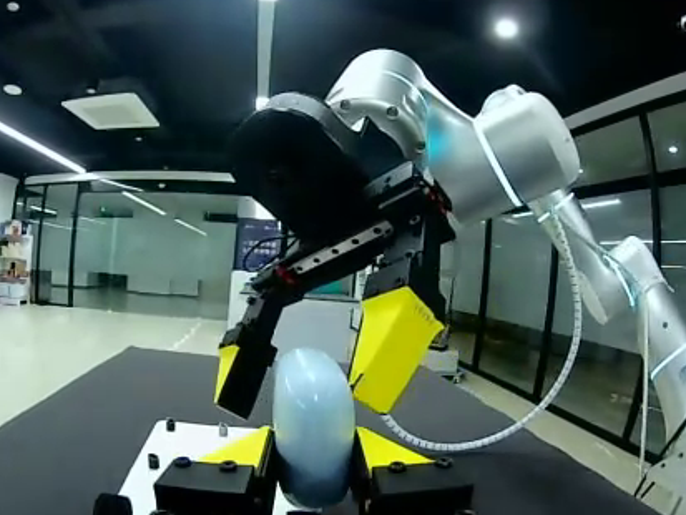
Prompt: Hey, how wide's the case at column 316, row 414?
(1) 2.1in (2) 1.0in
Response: (2)

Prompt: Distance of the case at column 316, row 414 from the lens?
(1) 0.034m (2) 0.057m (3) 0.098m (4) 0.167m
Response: (3)

